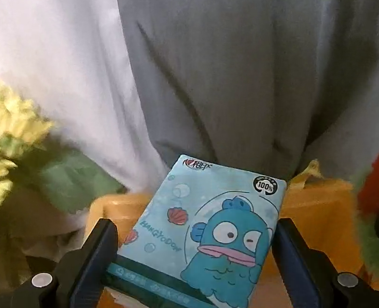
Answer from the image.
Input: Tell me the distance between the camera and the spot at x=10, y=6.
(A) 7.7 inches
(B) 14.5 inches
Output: (A)
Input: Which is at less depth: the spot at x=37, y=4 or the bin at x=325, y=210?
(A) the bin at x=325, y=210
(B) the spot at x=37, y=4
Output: (B)
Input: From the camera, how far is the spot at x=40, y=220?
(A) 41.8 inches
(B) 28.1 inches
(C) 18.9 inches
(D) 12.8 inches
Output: (D)
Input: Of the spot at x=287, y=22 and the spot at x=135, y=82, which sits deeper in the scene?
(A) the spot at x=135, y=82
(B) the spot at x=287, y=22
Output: (A)
